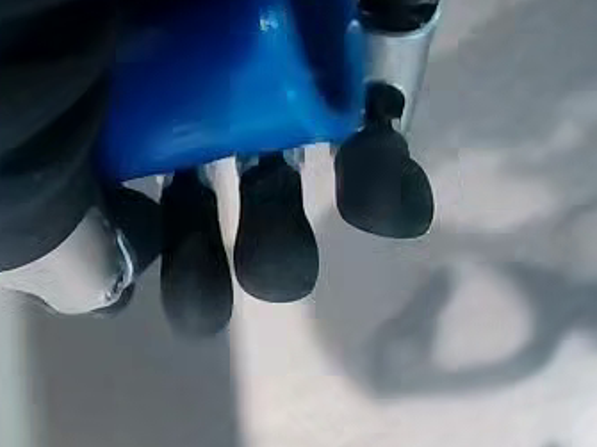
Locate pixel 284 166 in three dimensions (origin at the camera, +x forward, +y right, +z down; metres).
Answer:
(0.121, -0.003, -0.012)

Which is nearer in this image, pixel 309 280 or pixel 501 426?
pixel 309 280

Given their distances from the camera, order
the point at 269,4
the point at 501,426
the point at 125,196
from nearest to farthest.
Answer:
the point at 269,4, the point at 125,196, the point at 501,426

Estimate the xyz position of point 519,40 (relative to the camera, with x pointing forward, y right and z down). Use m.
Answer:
(0.377, 0.130, -0.109)

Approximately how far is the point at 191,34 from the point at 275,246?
44 millimetres

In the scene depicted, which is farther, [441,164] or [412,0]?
[441,164]

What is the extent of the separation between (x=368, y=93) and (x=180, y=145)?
0.180 feet

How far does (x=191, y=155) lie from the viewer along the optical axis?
100 millimetres

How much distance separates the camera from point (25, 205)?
67 millimetres

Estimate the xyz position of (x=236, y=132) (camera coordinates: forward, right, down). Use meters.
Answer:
(0.092, -0.010, -0.015)

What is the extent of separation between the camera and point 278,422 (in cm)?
41.1

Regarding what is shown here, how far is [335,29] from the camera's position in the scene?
90 millimetres

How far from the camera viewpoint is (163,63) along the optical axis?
0.288ft

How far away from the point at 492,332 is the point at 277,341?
14.4cm

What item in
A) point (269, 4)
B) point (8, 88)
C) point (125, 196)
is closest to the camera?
point (8, 88)

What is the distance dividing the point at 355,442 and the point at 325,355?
61mm

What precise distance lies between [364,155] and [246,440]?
0.350 m

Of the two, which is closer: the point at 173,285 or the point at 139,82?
the point at 139,82

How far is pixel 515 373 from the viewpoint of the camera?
1.169ft

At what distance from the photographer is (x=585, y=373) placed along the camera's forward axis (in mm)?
343

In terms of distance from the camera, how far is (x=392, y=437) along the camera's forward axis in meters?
0.378

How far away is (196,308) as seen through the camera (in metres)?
0.110

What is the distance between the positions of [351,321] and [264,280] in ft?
0.973
